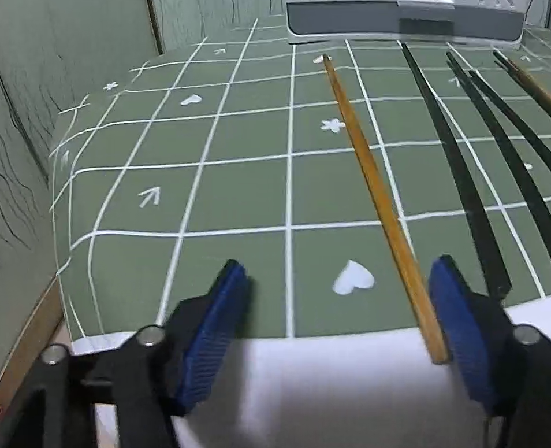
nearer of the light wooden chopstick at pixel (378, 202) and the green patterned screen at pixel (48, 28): The light wooden chopstick.
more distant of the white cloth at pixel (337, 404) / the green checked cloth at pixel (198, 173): The green checked cloth.
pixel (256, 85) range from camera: 24.4 centimeters.
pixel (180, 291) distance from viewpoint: 13.5 centimeters.
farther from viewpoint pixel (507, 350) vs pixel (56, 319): Pixel (56, 319).
